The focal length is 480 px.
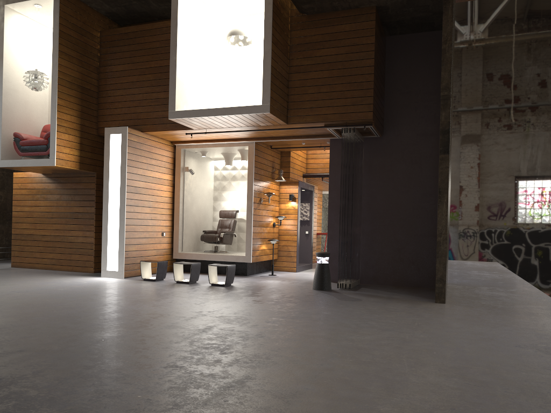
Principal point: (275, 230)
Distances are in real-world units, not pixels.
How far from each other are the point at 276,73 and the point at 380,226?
3.68 metres

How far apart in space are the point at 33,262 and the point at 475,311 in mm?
9566

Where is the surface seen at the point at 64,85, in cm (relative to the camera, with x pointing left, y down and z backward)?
(425, -291, -959)

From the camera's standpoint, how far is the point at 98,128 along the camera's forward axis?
1050cm

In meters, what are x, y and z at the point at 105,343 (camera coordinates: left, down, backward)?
(1.57, 1.04, -4.40)

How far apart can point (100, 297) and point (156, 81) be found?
16.5 feet

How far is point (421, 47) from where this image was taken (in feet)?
31.1

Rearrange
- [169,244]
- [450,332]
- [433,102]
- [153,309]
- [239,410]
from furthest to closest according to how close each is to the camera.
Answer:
1. [169,244]
2. [433,102]
3. [153,309]
4. [450,332]
5. [239,410]

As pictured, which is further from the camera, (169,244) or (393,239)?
(169,244)

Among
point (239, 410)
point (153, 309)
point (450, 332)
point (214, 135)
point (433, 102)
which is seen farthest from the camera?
point (214, 135)

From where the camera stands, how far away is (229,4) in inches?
381

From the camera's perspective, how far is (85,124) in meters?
10.2

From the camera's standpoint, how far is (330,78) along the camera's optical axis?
8.68 metres

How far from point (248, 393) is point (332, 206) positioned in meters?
7.24

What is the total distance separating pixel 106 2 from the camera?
9996 mm

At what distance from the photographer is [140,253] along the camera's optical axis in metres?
10.2

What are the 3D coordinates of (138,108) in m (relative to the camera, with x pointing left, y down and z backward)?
(2.91, -2.58, -10.13)

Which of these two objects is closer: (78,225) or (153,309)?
(153,309)

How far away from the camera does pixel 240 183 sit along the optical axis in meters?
12.5

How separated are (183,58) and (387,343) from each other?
264 inches

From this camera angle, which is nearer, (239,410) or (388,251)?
(239,410)

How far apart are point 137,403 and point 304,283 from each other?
6836mm

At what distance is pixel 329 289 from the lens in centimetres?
867
